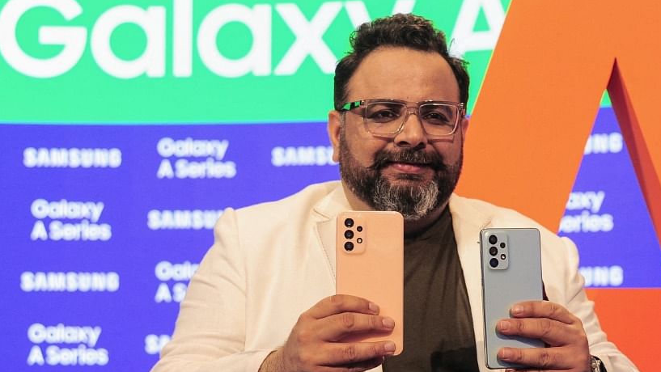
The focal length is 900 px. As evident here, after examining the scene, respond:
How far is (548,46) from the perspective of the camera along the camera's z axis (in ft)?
7.81

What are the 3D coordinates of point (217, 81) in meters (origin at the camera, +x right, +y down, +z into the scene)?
(-0.52, -0.49, 4.27)

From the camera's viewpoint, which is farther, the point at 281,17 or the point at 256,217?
the point at 281,17

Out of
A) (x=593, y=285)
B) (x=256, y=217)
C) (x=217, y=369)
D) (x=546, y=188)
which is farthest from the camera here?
(x=593, y=285)

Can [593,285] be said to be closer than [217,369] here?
No

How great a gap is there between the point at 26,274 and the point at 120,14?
1.29 meters

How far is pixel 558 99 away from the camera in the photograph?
2347 millimetres

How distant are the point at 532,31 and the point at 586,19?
145 mm

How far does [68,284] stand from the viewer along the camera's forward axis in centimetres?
428

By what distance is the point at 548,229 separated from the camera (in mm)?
2290

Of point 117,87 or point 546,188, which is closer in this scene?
point 546,188

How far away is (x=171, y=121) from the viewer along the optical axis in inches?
169

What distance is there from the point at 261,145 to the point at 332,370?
2865mm

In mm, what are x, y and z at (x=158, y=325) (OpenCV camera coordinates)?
(-785, 639, 4198)

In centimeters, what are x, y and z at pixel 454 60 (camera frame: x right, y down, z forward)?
(28, -29, 206)

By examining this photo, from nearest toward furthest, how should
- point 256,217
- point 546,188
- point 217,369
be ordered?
point 217,369, point 256,217, point 546,188

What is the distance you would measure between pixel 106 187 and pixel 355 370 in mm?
3096

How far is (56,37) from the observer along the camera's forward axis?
171 inches

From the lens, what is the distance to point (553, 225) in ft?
7.52

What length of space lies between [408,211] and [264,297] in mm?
349

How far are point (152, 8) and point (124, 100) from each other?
1.50ft

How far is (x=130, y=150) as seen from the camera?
432 centimetres

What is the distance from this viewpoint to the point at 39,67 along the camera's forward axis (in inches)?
171
